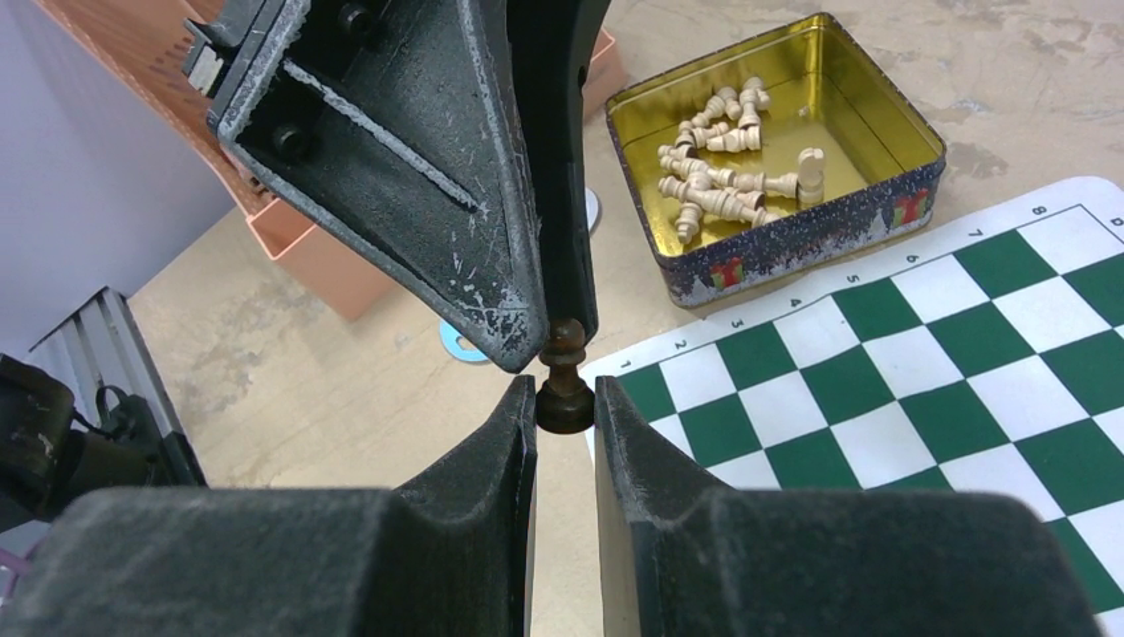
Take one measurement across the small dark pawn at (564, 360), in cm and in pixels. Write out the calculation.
Actual size ≈ 2.7 cm
Opposite edges: (564, 320), (564, 433)
Size in the image = 433 - 320 = 113 px
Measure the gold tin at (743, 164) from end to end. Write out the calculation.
Actual size ≈ 18.3 cm
Opposite edges: (636, 203), (910, 105)
Size in the image = √((910 - 636)² + (203 - 105)²) = 291 px
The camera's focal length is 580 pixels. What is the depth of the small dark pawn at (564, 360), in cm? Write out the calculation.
Distance = focal length × actual size / size in the image = 580 × 2.7 / 113 = 13.9 cm
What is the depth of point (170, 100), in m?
0.505
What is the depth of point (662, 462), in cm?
8.9
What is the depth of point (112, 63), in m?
0.465
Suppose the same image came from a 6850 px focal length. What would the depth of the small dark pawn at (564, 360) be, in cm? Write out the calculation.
Distance = focal length × actual size / size in the image = 6850 × 2.7 / 113 = 163.7 cm
